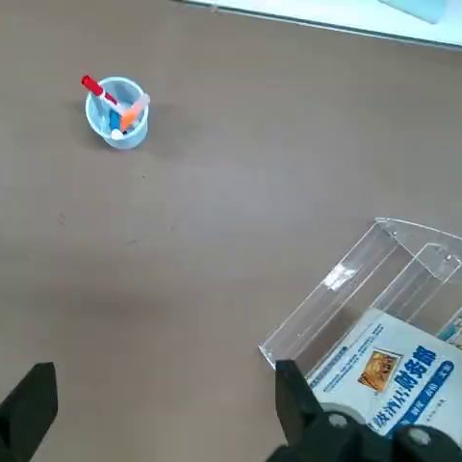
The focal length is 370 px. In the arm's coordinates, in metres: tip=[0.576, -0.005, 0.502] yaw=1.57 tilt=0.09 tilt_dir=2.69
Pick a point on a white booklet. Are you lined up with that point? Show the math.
White booklet: at (421, 375)
Where the gripper would land: (174, 255)
Offset right in the image ≈ 0.303 m
Offset up in the image ≈ -0.136 m
Image right, in the arm's axes = (cos(yaw), sin(yaw)) = (cos(1.57), sin(1.57)) = (0.001, 1.000)
Image up, in the arm's axes = (-sin(yaw), cos(yaw)) = (-1.000, 0.001)
Move = offset right * image right + offset up * image up = 0.303 * (0.001, 1.000) + (-0.136) * (-1.000, 0.001) = (0.136, 0.303) m
Goal = tip + move = (0.576, -0.005) + (0.136, 0.303) = (0.712, 0.298) m
Distance to move = sqrt(0.136^2 + 0.303^2) = 0.332 m
Lined up (within 0.02 m)? 0.332 >= 0.02, so no
